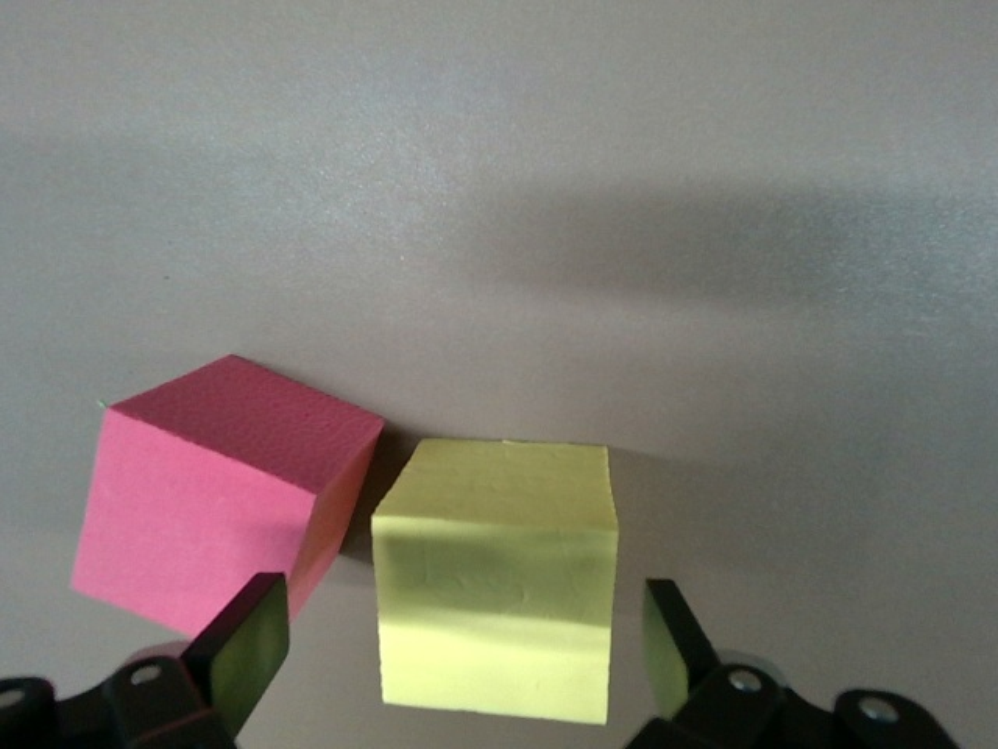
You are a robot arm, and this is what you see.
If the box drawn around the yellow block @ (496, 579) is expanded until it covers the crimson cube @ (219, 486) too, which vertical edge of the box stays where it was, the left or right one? right
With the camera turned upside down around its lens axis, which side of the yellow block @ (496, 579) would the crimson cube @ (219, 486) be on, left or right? right
